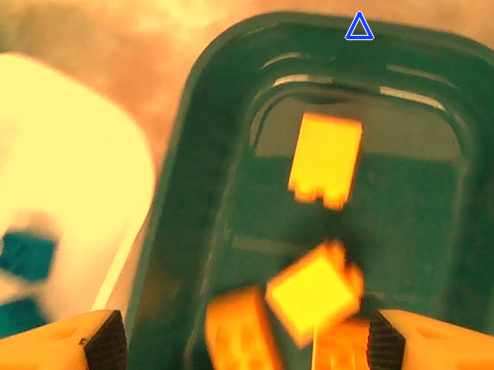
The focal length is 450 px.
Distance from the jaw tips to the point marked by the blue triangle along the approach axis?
14.5 centimeters
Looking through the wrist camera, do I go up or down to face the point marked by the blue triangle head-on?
up
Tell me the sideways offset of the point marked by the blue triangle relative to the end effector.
5.3 centimeters to the right
